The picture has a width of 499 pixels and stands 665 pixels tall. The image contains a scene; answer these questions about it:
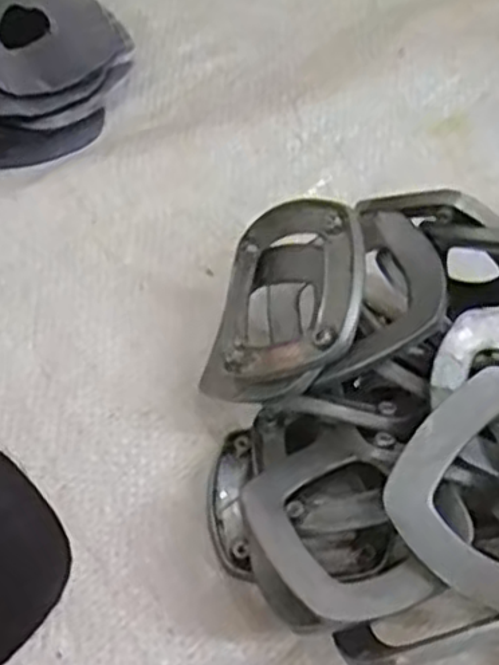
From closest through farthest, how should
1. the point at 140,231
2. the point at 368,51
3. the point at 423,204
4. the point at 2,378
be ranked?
1. the point at 423,204
2. the point at 2,378
3. the point at 140,231
4. the point at 368,51

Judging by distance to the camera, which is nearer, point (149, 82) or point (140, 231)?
point (140, 231)

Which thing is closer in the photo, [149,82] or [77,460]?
[77,460]

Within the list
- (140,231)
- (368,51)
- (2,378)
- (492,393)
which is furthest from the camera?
(368,51)

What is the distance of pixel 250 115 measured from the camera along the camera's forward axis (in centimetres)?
38.1

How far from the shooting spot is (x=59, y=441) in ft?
0.966

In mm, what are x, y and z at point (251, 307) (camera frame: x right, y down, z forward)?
(1, -9, 306)

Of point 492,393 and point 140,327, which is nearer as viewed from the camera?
point 492,393

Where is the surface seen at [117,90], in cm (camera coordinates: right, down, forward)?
(-6.1, -11.2, 39.1)

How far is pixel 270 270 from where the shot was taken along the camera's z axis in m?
0.299

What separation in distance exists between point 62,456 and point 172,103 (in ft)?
0.604

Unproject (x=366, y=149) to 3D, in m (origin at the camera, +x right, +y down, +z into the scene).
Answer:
(0.052, -0.081, 0.377)

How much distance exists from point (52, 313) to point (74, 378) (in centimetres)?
3.2

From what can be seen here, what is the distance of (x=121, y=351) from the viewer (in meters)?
0.319

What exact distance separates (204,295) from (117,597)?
0.124 metres

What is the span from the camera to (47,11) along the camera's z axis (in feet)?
1.278

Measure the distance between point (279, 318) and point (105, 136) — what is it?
13.7 cm

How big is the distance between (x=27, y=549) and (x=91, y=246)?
12.8 centimetres

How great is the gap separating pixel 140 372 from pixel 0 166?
0.397ft

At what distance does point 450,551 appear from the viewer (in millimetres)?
234

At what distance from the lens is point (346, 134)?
0.377 m

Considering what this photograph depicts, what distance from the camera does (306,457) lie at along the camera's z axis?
273 mm

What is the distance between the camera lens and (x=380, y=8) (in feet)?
1.423
